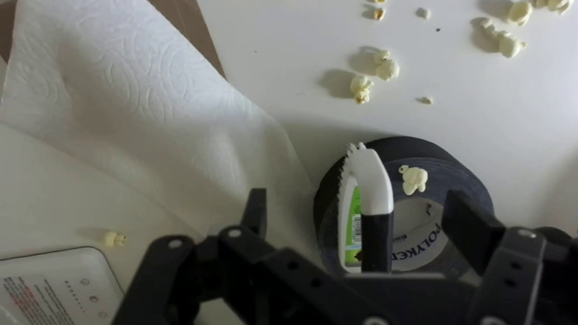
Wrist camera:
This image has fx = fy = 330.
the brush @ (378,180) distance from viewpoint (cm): 20.5
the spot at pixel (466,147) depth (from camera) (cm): 30.6
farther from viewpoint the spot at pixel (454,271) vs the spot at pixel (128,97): spot at pixel (454,271)
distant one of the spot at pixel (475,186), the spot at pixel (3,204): spot at pixel (3,204)
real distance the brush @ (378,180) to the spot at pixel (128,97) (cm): 18.1
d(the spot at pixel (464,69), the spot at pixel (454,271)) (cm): 18.1
